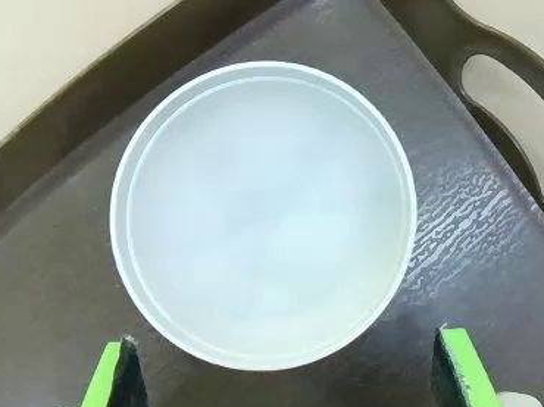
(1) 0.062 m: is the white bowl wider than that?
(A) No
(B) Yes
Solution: (B)
